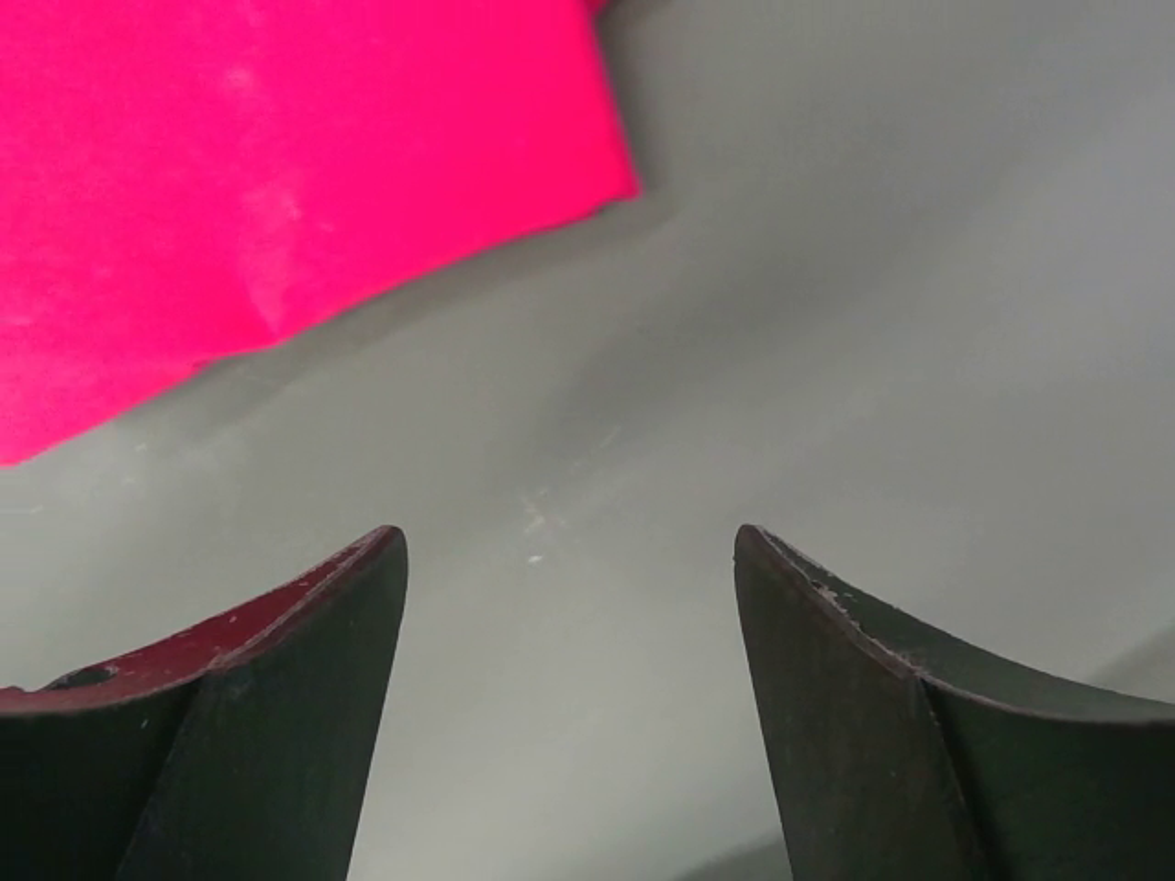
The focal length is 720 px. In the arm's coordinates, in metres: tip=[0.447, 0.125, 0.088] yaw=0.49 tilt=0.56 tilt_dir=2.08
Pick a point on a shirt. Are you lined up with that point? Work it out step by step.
Shirt: at (274, 166)
Going straight down, the gripper lands at: (575, 442)
Gap right in the image: about -0.071 m
Gap up in the image: about 0.075 m
Image right, in the arm's axes = (cos(yaw), sin(yaw)) = (cos(0.49), sin(0.49)) = (0.882, 0.471)
Image up, in the arm's axes = (-sin(yaw), cos(yaw)) = (-0.471, 0.882)
Move = gap right * image right + gap up * image up = -0.071 * (0.882, 0.471) + 0.075 * (-0.471, 0.882) = (-0.098, 0.033) m
New position = tip + move = (0.447, 0.125) + (-0.098, 0.033) = (0.349, 0.158) m
Length of the move = sqrt((-0.098)^2 + 0.033^2) = 0.103 m
Lined up (within 0.02 m)? 0.103 >= 0.02, so no
